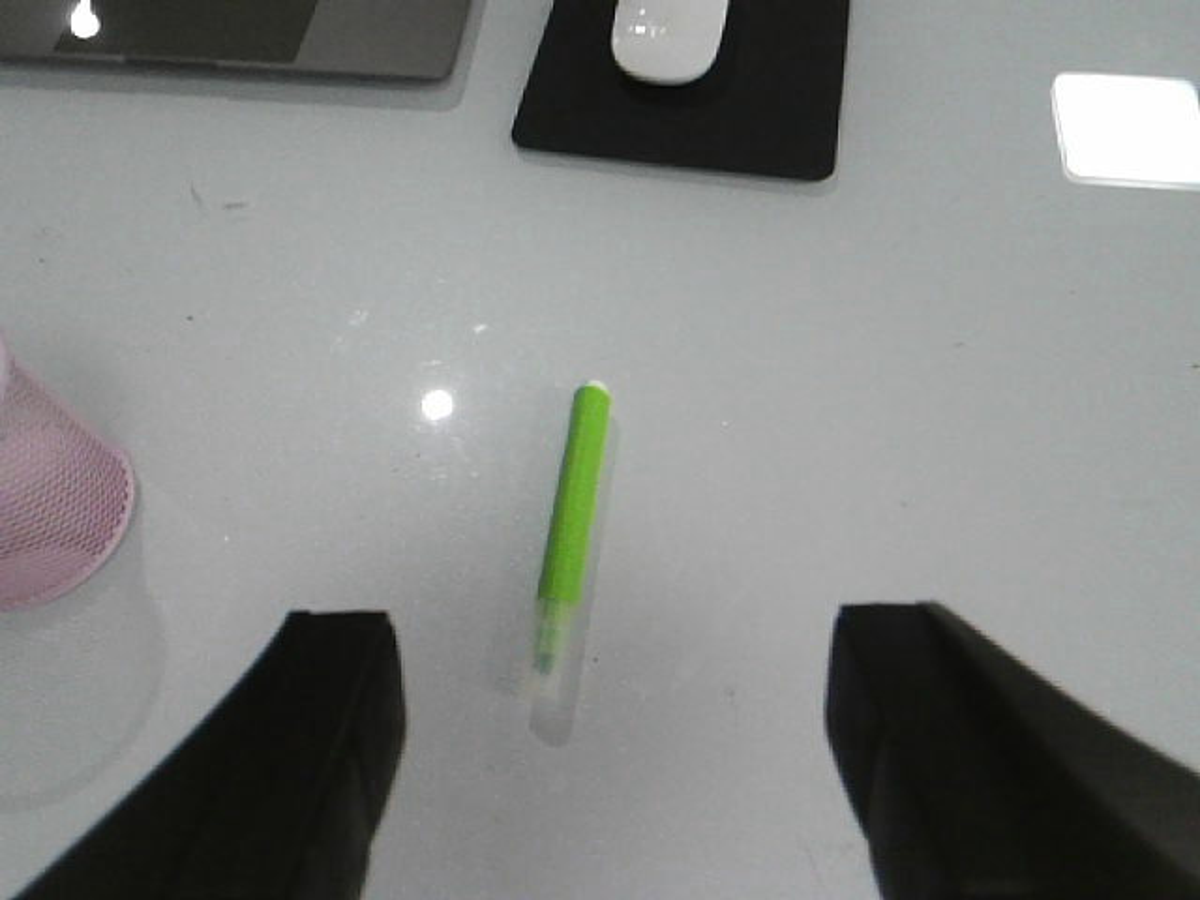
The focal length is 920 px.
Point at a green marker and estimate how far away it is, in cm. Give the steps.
Pixel: (565, 567)
Opposite edges: (547, 672), (592, 381)
Size in pixels = √((592 - 547)² + (672 - 381)²) = 294 px
True size ≈ 12.0 cm
Distance from the camera = focal length × true size / size in pixels = 920 × 12.0 / 294 = 37.6 cm
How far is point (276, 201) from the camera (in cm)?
47.0
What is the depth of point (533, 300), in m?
0.43
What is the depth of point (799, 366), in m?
0.41
